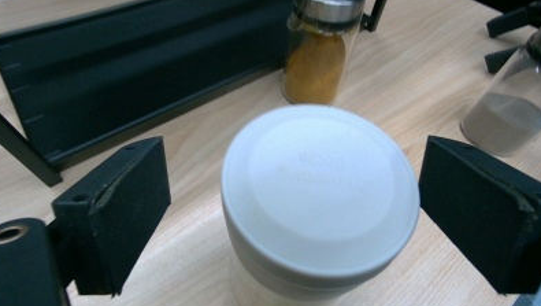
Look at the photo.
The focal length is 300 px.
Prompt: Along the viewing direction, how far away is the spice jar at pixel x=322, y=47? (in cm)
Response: 23.2 centimetres.

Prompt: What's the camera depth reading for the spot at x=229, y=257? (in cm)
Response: 19.0 centimetres.

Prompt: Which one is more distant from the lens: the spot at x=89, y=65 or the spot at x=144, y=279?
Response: The spot at x=89, y=65.

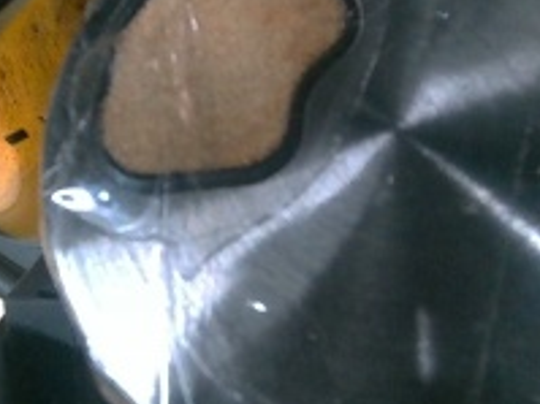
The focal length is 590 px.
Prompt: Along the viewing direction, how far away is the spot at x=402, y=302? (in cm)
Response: 7.0 centimetres.

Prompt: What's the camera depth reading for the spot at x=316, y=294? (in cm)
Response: 7.0 centimetres.

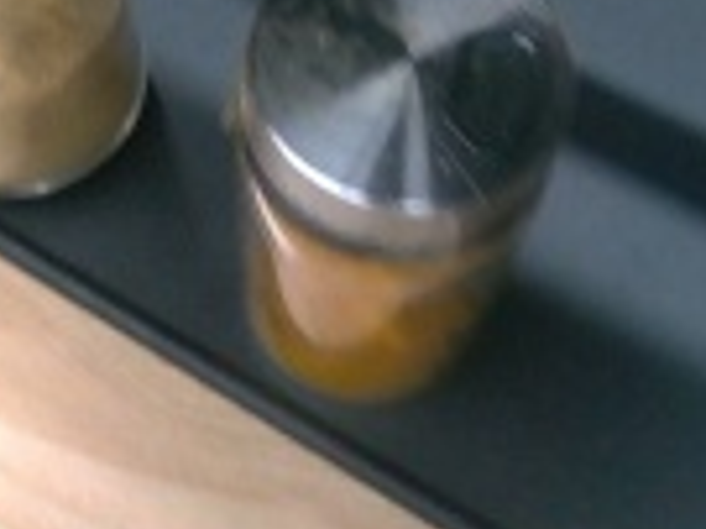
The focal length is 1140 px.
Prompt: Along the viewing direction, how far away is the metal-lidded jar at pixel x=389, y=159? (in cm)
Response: 18.8 centimetres.

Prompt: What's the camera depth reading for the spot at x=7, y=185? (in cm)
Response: 28.6 centimetres.

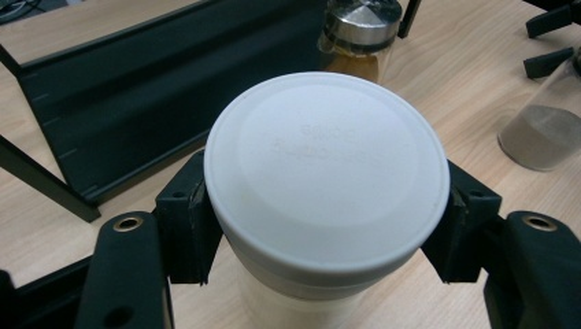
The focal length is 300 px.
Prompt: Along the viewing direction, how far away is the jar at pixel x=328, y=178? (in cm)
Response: 7.5 centimetres.

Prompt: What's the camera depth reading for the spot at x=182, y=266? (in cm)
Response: 7.9 centimetres.

